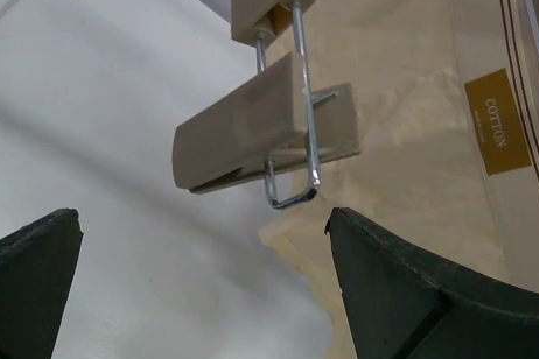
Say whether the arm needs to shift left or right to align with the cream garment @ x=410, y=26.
right
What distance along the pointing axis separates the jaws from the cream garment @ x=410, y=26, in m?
0.194
